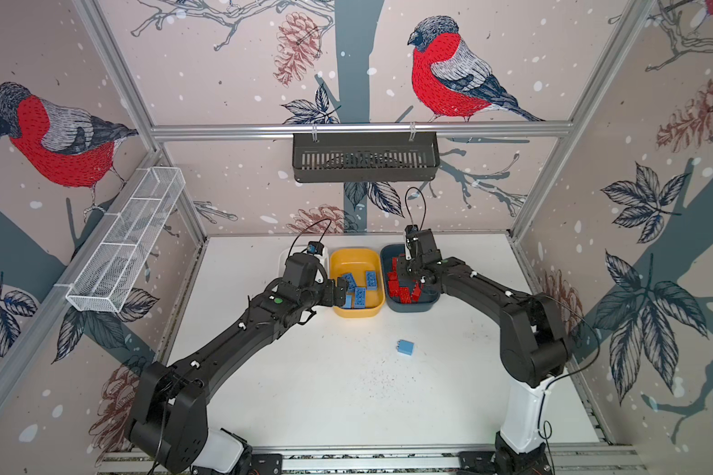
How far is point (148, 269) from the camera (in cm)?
96.4
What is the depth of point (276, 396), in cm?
86.3
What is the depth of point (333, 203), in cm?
118.6
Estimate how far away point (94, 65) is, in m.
0.771
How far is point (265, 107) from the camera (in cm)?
92.2
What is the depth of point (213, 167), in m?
1.060
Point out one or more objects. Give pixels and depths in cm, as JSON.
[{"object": "white wire mesh basket", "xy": [102, 285], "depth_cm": 70.7}, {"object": "black wire shelf basket", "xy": [340, 157], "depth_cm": 108.1}]
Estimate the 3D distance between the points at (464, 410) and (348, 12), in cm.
100.6
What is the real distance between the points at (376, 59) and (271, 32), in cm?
26.5
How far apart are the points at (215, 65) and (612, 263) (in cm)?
109.3
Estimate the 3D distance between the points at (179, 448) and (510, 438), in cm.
59.1
